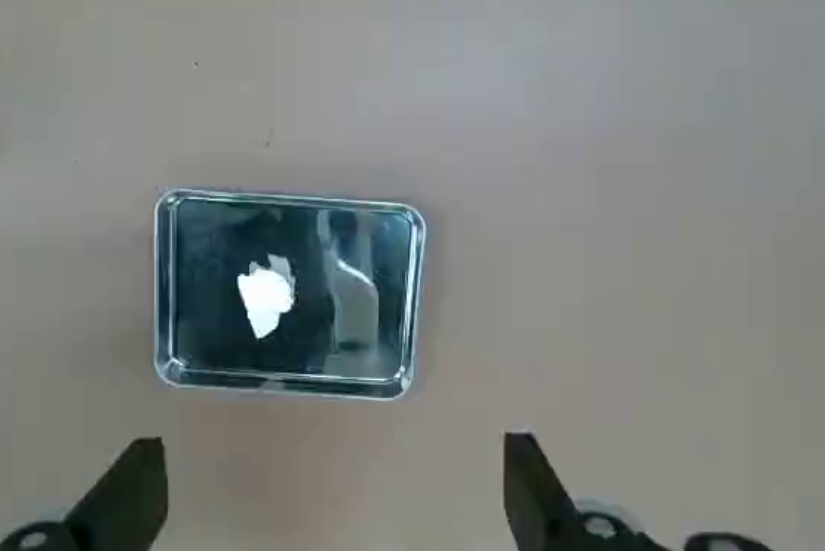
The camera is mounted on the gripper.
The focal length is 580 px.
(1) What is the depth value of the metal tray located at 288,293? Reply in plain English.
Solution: Estimated at 58.6 cm.
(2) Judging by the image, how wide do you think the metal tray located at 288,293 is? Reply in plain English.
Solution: Best guess: 26.7 cm.
